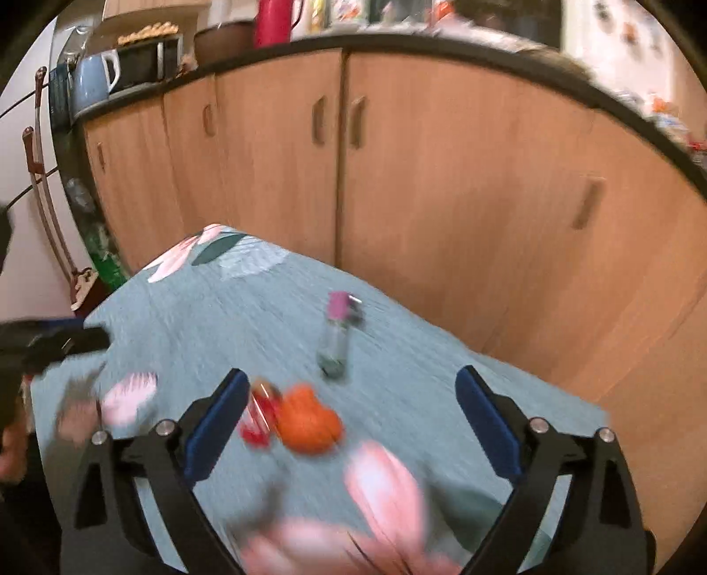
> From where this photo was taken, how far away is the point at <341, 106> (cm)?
43.2
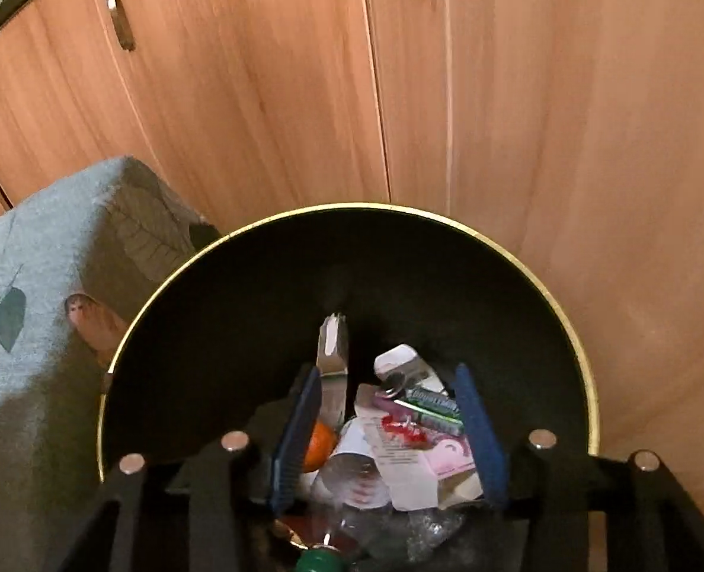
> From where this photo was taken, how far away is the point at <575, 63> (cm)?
10.5
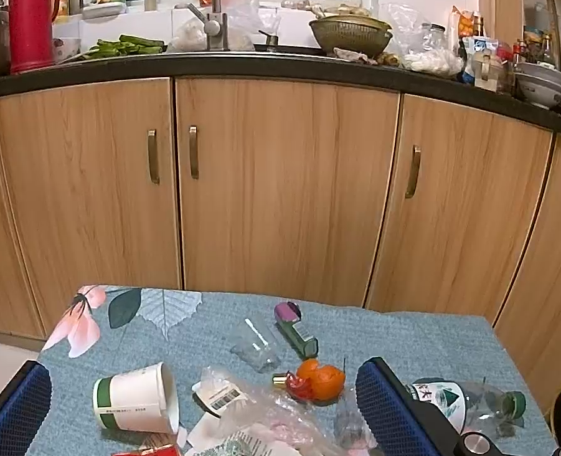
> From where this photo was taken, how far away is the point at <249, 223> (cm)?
78.5
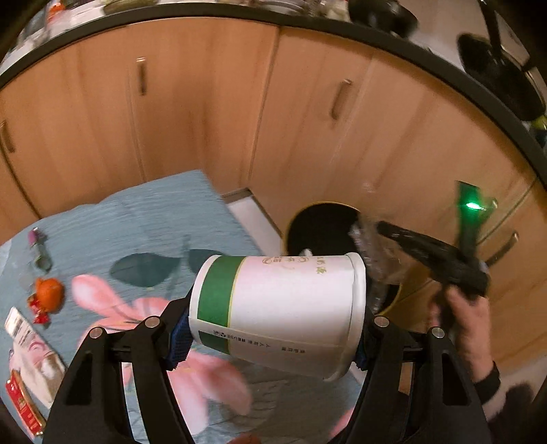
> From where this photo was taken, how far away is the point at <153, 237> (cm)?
24.9
